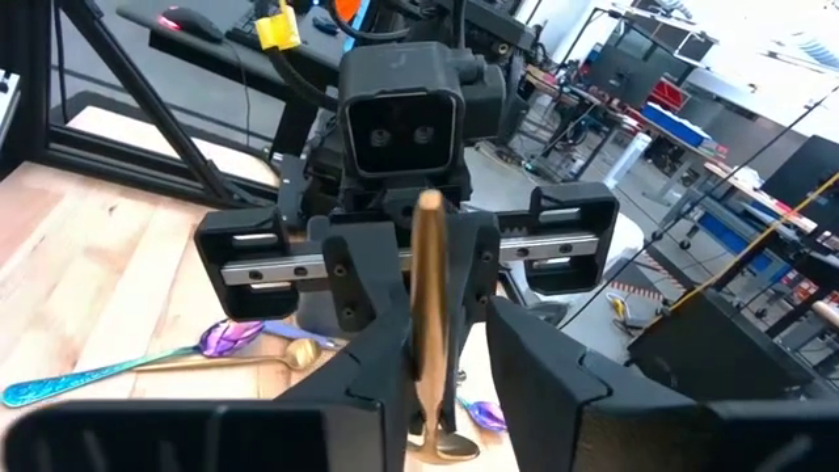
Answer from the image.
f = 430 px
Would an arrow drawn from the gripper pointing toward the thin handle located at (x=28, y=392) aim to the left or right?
left
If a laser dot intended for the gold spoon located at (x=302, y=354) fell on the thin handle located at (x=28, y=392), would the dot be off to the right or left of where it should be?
left
